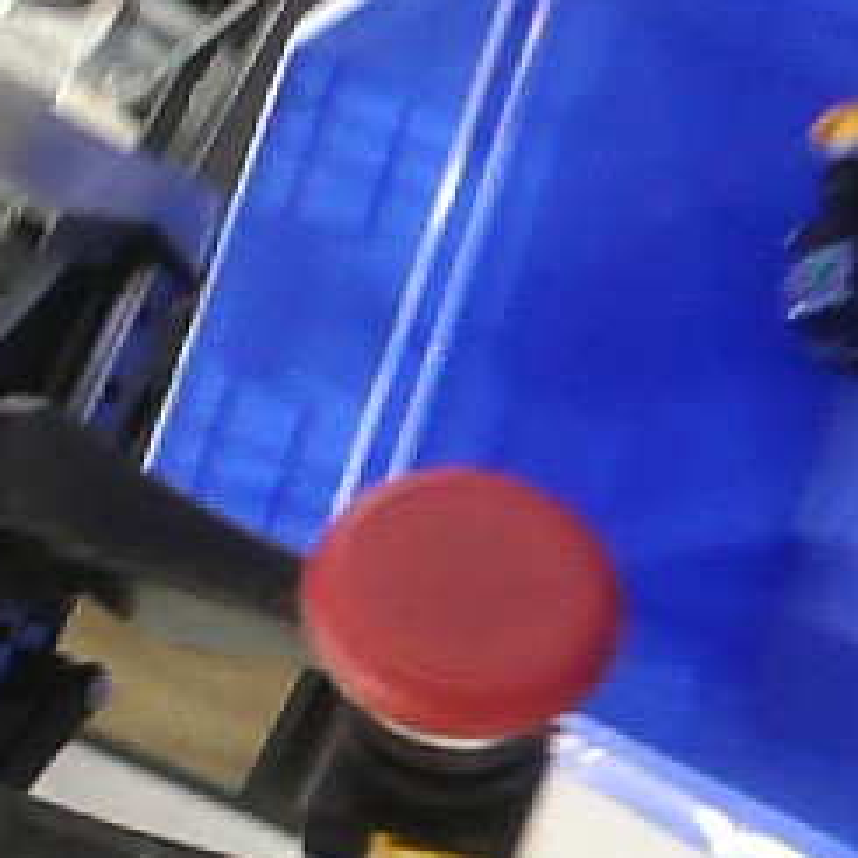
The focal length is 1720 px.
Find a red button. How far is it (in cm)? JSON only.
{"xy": [460, 597], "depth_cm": 20.4}
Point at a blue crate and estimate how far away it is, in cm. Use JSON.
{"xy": [344, 225], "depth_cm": 105.3}
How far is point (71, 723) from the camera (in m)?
0.293
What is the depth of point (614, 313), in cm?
62.4
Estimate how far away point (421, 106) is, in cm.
105.0
